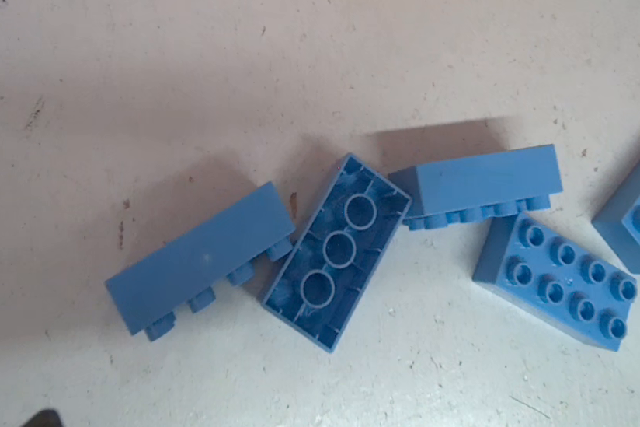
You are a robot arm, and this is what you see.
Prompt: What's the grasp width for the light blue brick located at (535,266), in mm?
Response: About 32 mm

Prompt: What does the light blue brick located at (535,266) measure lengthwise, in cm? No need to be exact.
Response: About 7 cm

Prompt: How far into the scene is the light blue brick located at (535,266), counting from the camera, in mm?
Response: About 220 mm

